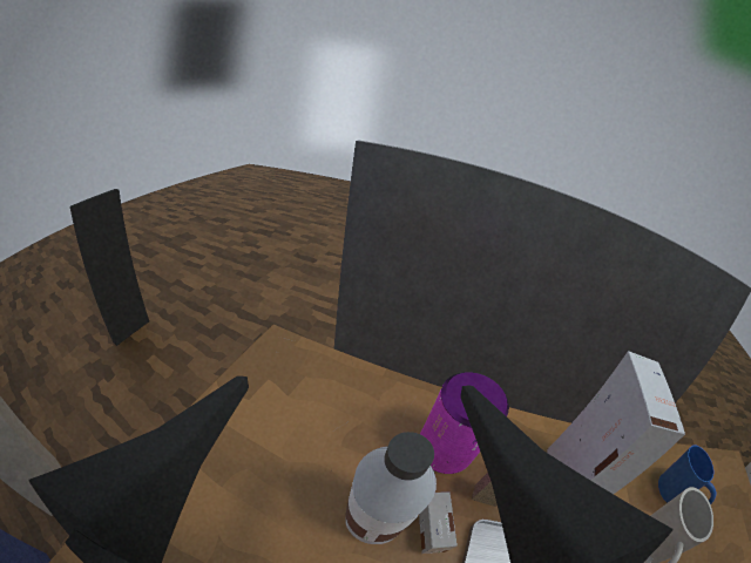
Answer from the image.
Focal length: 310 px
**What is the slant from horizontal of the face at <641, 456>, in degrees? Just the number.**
90

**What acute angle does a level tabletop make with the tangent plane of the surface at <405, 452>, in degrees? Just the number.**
0

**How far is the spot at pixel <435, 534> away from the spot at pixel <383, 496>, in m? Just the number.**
0.11

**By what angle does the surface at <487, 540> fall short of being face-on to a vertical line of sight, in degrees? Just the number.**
0

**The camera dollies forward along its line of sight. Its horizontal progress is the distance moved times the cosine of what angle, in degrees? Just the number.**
31

